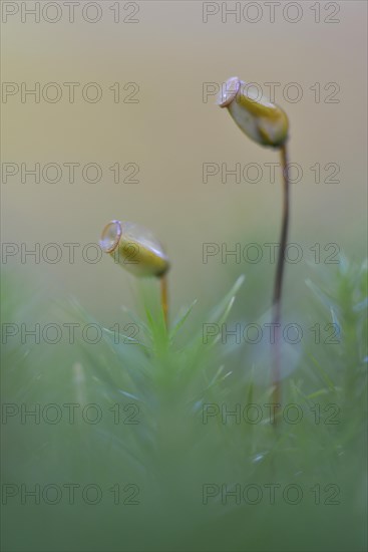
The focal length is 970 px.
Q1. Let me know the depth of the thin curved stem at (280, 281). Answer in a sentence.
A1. From where the picture was taken, the thin curved stem at (280, 281) is about 5.5 cm away.

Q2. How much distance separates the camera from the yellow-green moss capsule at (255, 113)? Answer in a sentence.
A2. The distance from the camera to the yellow-green moss capsule at (255, 113) is 5.6 cm.

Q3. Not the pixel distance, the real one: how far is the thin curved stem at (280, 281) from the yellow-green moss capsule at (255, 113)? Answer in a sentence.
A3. The vector from the thin curved stem at (280, 281) to the yellow-green moss capsule at (255, 113) has a length of 1.0 cm.

